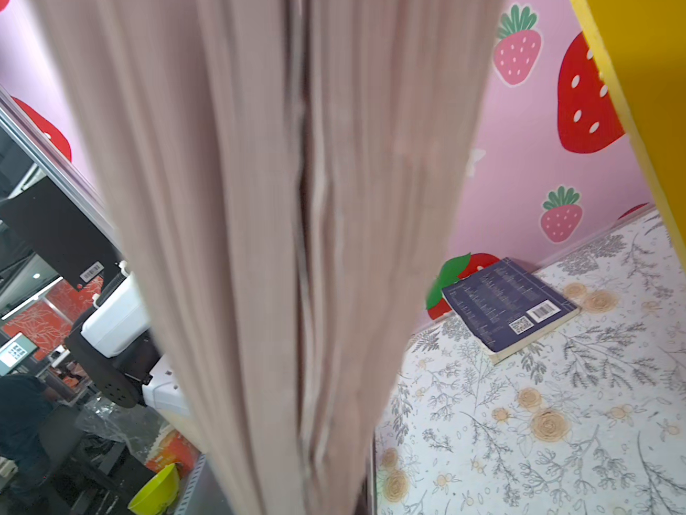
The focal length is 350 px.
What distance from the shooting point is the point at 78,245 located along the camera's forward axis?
0.77 meters

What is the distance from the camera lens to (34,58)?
0.58 m

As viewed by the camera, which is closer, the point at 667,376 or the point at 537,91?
the point at 667,376

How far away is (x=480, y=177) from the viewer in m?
0.63

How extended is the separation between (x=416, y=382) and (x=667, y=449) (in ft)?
0.99

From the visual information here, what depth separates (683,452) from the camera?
1.128 feet

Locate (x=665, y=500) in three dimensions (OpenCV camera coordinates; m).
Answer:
(0.269, 0.192, 0.326)

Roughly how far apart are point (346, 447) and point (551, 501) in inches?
16.26

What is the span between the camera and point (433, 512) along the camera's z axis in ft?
1.39

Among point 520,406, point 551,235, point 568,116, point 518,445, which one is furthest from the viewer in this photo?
point 551,235

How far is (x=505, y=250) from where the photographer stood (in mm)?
683

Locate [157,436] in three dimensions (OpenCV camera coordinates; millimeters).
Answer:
(-462, 413, 827)

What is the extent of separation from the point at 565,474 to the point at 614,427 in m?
0.07

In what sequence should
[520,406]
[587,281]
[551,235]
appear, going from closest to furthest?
1. [520,406]
2. [587,281]
3. [551,235]

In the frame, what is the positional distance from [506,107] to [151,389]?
641 millimetres

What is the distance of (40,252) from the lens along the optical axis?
2.410 ft

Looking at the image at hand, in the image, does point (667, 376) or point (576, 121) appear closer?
point (667, 376)

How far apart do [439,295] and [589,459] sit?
1.223 ft

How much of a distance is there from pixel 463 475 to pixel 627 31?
0.43 m

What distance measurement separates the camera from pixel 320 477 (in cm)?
6.3

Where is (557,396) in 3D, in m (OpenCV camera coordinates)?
(0.250, 0.153, 0.444)

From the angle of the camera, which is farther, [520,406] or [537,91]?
[537,91]

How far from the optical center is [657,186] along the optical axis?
0.20m
